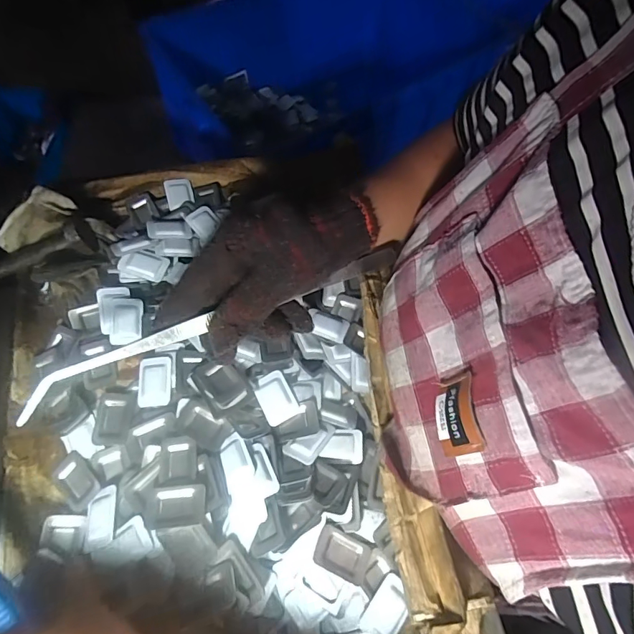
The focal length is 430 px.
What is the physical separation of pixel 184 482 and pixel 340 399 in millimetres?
135

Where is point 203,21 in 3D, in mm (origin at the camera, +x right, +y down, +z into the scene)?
(-180, -470, 690)

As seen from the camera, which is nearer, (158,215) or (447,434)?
(447,434)

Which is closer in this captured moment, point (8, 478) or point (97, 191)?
point (8, 478)

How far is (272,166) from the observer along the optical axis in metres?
0.471

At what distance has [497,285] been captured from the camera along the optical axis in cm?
24.5

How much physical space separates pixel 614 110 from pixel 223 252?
0.227 m

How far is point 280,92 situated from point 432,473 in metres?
0.808

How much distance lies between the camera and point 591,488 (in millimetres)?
199

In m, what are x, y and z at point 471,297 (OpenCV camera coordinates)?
(0.089, -0.011, 0.251)

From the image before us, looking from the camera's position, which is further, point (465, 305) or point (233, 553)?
point (233, 553)

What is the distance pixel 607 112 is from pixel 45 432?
0.410 meters

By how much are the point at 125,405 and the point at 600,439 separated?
12.45 inches

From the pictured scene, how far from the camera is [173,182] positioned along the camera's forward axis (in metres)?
0.440

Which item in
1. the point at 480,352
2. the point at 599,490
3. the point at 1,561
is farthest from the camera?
the point at 1,561

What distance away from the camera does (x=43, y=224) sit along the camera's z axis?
379 mm

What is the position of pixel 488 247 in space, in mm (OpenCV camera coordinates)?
(96, -39, 243)

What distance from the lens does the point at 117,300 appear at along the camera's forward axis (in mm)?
371

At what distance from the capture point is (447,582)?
267 mm

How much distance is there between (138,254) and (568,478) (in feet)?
1.175

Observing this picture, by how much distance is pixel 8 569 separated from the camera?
283 millimetres

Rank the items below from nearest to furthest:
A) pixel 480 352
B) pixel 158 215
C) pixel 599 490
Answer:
pixel 599 490, pixel 480 352, pixel 158 215

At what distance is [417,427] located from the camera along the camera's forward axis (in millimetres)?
284
